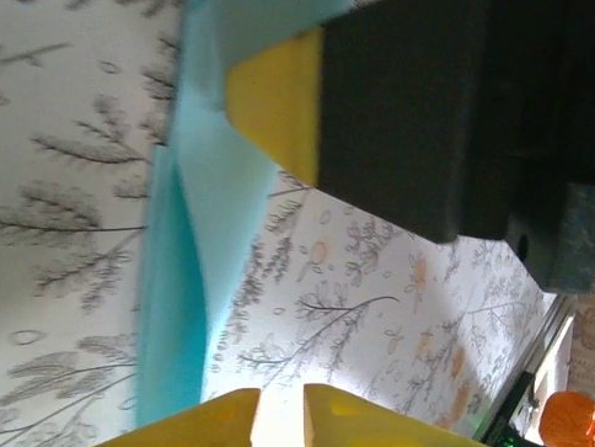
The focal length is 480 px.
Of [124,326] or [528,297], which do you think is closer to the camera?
[124,326]

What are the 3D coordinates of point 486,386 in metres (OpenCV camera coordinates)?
(0.153, 0.132, 0.391)

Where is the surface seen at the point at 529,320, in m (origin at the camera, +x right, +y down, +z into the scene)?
(0.223, 0.094, 0.467)

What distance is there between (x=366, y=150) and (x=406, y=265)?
0.148 metres

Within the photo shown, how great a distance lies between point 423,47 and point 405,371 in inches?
8.15

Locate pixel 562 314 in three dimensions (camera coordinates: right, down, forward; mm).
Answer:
(322, 111, 593)

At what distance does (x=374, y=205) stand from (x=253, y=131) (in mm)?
39

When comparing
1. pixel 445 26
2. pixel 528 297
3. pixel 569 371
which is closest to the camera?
pixel 445 26

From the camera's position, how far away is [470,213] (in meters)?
0.115

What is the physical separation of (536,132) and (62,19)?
0.106 metres

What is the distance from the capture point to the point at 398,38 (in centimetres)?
9.9

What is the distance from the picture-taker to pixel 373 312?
22.6cm

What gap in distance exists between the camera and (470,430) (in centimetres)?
37.8

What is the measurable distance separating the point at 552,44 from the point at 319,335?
0.132 metres

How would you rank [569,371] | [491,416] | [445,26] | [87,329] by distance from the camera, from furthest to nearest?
1. [569,371]
2. [491,416]
3. [87,329]
4. [445,26]

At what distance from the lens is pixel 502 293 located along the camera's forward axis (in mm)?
384

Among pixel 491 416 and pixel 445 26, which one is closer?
pixel 445 26

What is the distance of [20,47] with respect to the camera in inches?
3.74

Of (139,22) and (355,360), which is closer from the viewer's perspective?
(139,22)

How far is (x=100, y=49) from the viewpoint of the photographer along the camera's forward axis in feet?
0.354

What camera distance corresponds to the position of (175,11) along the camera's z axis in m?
0.122

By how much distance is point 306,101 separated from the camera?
0.109 meters

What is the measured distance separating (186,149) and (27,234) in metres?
0.047
